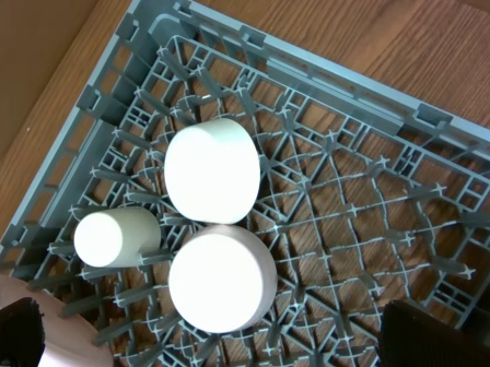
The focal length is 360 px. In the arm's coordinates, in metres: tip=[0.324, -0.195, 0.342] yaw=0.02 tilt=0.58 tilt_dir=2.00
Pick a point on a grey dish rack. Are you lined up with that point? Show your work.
Grey dish rack: pixel (406, 212)
Going straight down, the gripper lands at: (281, 245)
Error right in the picture ≈ 0.137 m
Error up in the picture ≈ 0.039 m
Picture right, in the arm's axes = (cos(yaw), sin(yaw)) = (cos(0.02), sin(0.02)) = (1.000, 0.020)
Picture up, in the arm's axes = (-sin(yaw), cos(yaw)) = (-0.020, 1.000)
Move = error right * picture right + error up * picture up = 0.137 * (1.000, 0.020) + 0.039 * (-0.020, 1.000) = (0.136, 0.042) m
Target = tip + move = (0.324, -0.195) + (0.136, 0.042) = (0.460, -0.153) m
Distance to move = sqrt(0.136^2 + 0.042^2) = 0.142 m
Lined up (within 0.02 m)? 0.142 >= 0.02, so no
